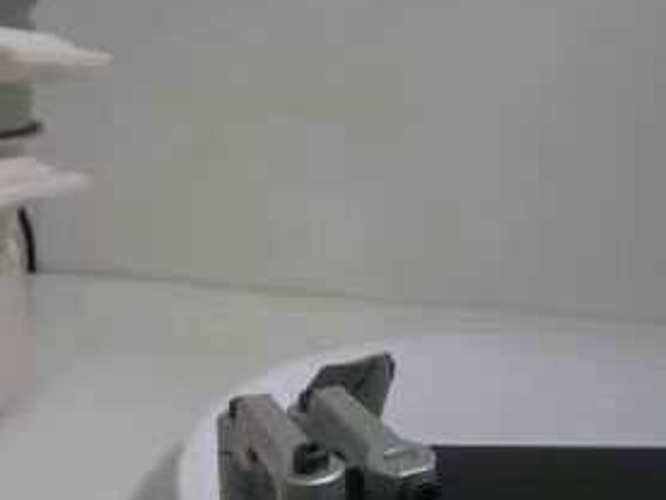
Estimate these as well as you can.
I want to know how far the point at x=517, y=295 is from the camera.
26.7 inches.
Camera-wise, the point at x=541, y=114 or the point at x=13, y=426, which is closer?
The point at x=13, y=426.
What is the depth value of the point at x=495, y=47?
25.0 inches.
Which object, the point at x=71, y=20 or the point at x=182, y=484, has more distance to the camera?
The point at x=71, y=20.
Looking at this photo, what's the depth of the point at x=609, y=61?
24.3 inches.
